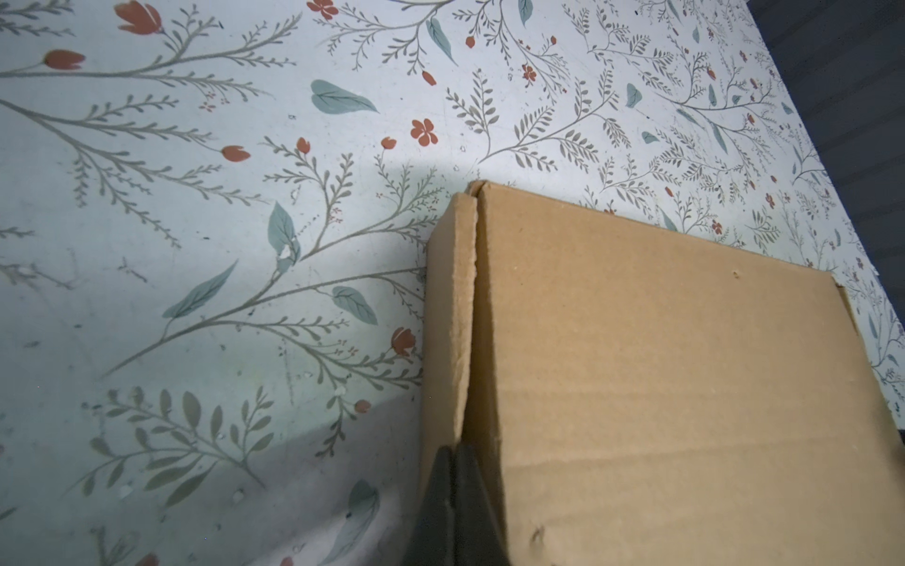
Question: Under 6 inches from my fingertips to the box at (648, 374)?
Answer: yes

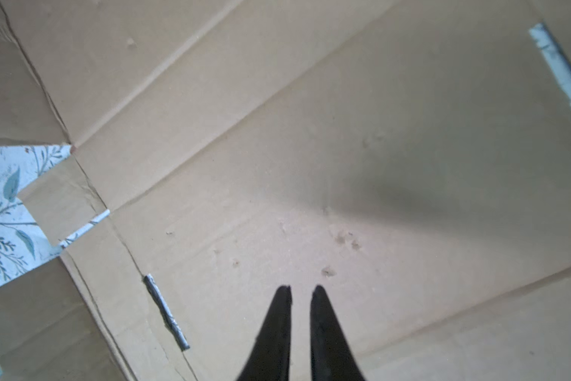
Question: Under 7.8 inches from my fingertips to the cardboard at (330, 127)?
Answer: yes

